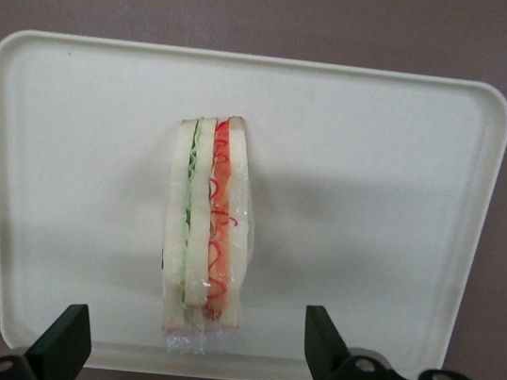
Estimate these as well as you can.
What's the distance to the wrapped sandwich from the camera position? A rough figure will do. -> ~22 centimeters
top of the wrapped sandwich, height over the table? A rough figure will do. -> ~8 centimeters
